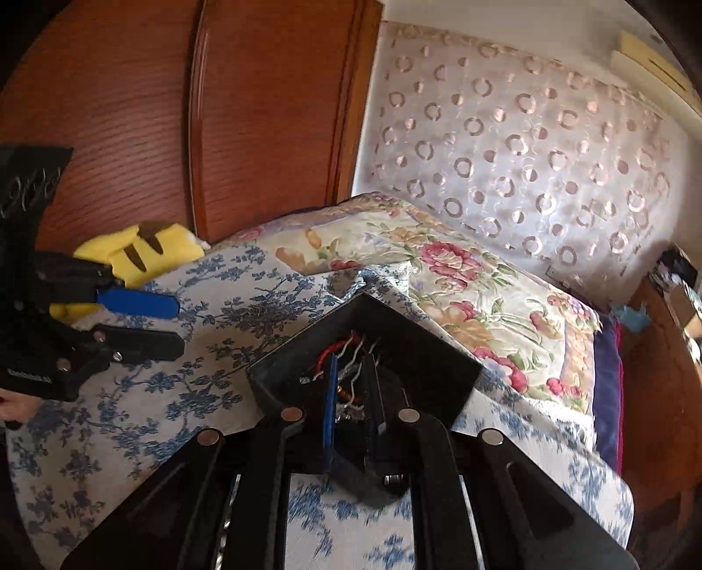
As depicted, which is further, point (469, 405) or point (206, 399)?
point (469, 405)

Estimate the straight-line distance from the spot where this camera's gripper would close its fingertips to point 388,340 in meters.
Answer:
0.114

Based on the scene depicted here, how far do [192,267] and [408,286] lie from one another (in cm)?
65.5

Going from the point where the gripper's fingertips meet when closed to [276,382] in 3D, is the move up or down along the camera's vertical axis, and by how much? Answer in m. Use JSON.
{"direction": "down", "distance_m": 0.032}

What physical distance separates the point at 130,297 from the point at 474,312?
0.844 m

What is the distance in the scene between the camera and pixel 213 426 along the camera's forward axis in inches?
7.11

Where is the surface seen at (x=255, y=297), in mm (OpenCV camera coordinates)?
(-112, 2, 307)

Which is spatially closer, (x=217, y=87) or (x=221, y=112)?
(x=217, y=87)

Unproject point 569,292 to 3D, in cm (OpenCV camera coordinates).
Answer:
(160.4, -2.4, 149.0)

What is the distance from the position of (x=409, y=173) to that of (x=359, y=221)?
114.2cm

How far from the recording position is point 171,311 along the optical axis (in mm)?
154

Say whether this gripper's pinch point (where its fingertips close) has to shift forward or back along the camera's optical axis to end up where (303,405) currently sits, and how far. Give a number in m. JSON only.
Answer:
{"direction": "back", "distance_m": 0.044}

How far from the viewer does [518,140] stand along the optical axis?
131.8 cm

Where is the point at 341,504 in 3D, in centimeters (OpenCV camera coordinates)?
(-0.6, 14.9, 15.0)

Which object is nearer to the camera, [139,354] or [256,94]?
[139,354]

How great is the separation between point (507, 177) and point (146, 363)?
2018 mm

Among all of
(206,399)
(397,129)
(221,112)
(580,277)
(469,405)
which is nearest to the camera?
(206,399)

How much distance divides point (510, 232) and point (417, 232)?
0.972 m

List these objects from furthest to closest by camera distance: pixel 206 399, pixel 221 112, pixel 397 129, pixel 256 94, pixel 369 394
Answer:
1. pixel 397 129
2. pixel 256 94
3. pixel 221 112
4. pixel 206 399
5. pixel 369 394

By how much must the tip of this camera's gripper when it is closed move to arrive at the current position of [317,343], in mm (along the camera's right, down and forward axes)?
(-28, 4, 93)

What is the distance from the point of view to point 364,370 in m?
0.111

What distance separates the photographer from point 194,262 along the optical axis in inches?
13.54

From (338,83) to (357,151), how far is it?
1194 mm

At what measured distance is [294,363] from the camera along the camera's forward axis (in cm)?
20.8

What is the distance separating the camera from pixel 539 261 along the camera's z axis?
159.6 cm

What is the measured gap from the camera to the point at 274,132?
86.5 cm

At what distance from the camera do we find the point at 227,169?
79.7 centimetres
